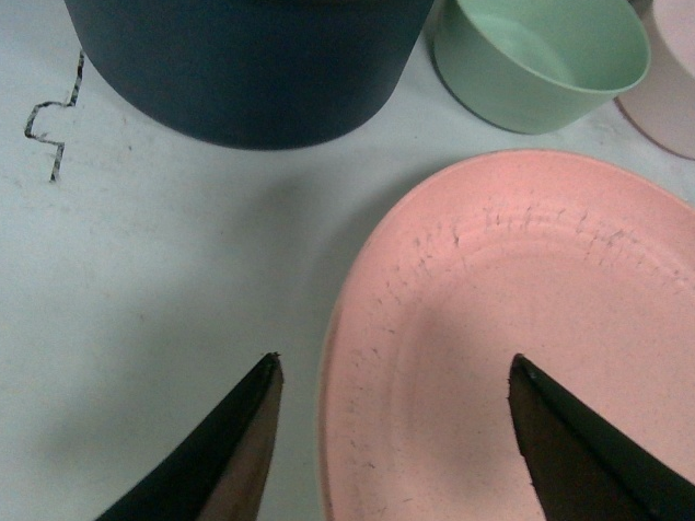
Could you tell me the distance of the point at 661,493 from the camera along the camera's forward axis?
0.205ft

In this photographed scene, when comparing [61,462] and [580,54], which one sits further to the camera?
[580,54]

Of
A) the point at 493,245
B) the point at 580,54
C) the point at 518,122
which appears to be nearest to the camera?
the point at 493,245

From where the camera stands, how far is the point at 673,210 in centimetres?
19.7

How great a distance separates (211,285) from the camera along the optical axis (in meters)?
0.17

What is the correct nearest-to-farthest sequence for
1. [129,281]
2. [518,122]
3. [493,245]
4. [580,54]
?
[129,281]
[493,245]
[518,122]
[580,54]

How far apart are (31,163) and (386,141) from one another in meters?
0.15

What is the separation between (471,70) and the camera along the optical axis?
0.734 feet

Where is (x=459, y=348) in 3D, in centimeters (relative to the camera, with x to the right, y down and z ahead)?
(4.3, 3.4, 17.0)

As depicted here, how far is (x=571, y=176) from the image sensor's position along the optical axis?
19.3 centimetres

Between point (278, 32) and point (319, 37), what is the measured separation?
14 mm

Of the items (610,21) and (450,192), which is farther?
(610,21)

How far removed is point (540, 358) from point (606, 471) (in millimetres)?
117

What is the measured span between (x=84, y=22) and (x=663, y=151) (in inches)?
12.67

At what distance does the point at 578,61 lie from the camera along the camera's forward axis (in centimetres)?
26.5

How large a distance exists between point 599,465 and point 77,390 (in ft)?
0.48

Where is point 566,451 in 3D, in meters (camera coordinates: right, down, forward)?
(0.039, 0.034, 0.077)

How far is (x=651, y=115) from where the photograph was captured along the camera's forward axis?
267 mm

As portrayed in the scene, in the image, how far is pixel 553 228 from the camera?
0.20 metres

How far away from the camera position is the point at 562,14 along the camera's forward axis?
26.9 cm

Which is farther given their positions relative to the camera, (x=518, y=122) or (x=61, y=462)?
(x=518, y=122)

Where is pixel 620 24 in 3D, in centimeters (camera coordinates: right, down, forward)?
(15.5, -13.4, 24.8)

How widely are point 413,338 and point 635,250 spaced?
0.405 ft
